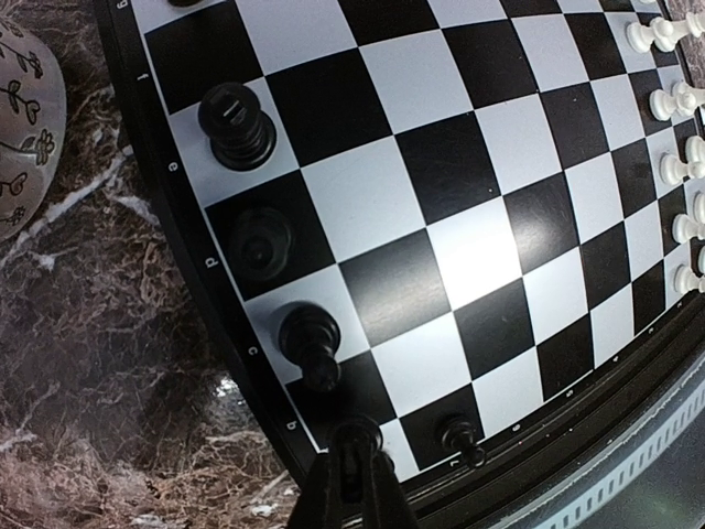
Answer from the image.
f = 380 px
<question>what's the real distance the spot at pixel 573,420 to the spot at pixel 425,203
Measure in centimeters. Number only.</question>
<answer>15.7</answer>
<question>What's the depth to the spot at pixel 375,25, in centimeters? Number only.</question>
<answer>10.7</answer>
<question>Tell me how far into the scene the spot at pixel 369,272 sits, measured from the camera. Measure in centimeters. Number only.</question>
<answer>12.1</answer>
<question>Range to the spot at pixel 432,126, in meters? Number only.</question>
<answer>0.116</answer>
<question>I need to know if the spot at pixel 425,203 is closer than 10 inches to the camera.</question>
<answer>yes</answer>
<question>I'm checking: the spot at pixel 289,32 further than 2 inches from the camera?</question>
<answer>yes</answer>
